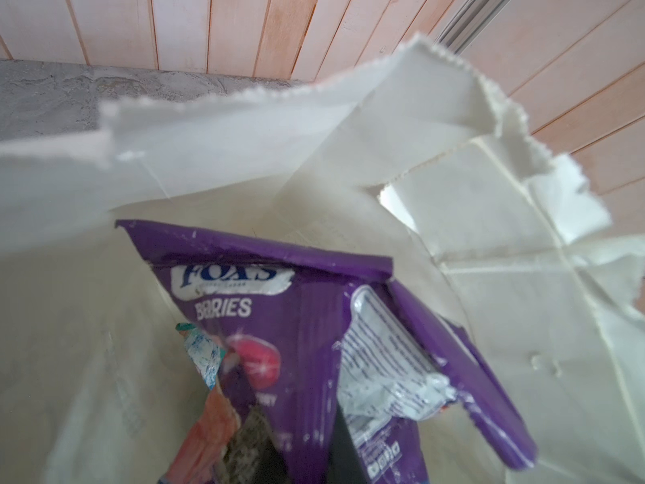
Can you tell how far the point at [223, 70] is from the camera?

Close to 0.392m.

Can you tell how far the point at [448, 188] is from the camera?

Close to 0.088m.

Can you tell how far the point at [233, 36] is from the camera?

Close to 0.355m.

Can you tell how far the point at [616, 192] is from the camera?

Close to 0.392m.

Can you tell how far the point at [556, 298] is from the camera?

Close to 0.090m.

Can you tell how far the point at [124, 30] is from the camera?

Close to 0.301m.

